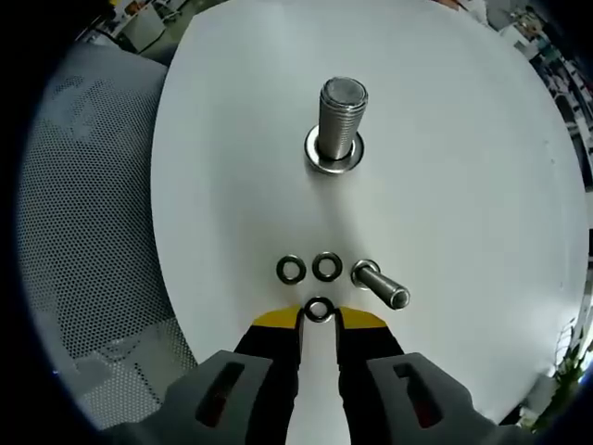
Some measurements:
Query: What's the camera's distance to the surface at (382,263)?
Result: 0.127 meters
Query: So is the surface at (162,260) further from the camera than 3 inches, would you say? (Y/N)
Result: Y
